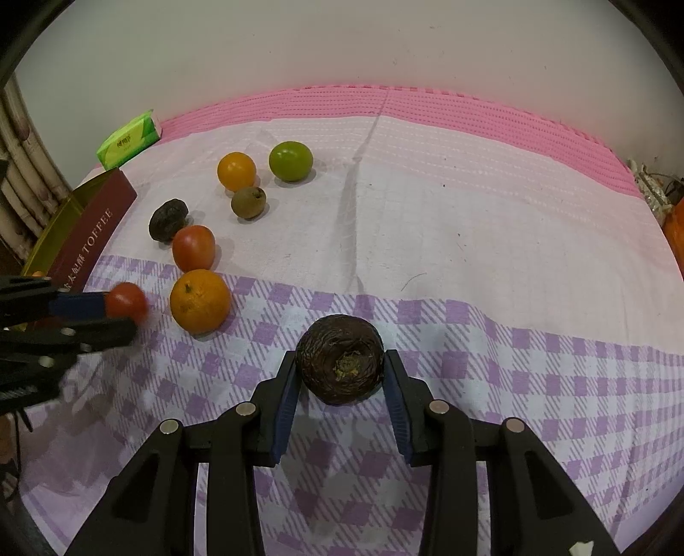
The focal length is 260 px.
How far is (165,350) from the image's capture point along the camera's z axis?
0.455ft

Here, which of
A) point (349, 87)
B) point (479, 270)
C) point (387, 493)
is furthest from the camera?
point (349, 87)

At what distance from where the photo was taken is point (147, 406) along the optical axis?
0.391 feet

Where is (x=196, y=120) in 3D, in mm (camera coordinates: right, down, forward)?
(-273, -316, 363)

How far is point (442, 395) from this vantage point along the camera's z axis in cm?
10.8

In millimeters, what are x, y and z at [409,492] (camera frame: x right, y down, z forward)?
(31, 93, 91)

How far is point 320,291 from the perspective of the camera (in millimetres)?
152

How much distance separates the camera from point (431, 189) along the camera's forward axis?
0.192m

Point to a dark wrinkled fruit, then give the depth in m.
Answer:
(340, 359), 0.110 m

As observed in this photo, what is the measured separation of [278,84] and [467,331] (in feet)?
1.628

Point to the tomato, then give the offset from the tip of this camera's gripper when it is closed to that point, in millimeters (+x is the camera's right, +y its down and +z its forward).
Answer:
(126, 301), offset (-136, -29, -5)

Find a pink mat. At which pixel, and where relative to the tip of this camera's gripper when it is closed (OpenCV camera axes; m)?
(427, 107), offset (0.117, -0.288, 0.159)

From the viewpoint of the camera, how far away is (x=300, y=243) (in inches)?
6.80

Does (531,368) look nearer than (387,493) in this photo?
No

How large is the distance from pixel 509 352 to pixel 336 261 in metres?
0.117

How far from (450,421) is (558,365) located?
4.21 inches

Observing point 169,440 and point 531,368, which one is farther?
point 531,368

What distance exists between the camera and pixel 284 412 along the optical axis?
0.082 meters

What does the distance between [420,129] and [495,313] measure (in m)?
0.224

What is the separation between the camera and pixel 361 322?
11.9 centimetres
